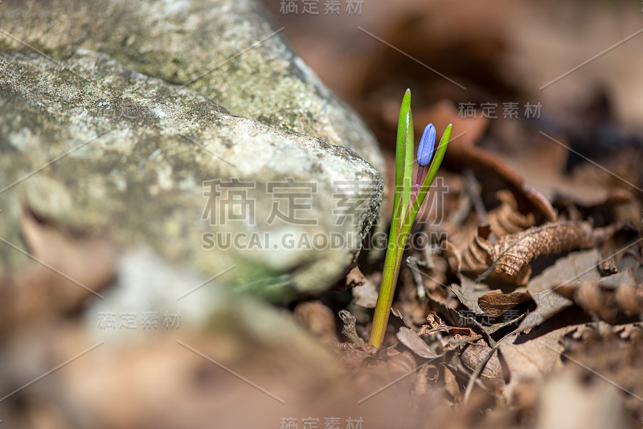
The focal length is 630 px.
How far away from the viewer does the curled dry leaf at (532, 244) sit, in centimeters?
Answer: 19.7 centimeters
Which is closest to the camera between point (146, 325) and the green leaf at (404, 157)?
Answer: point (146, 325)
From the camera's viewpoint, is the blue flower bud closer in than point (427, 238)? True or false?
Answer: true
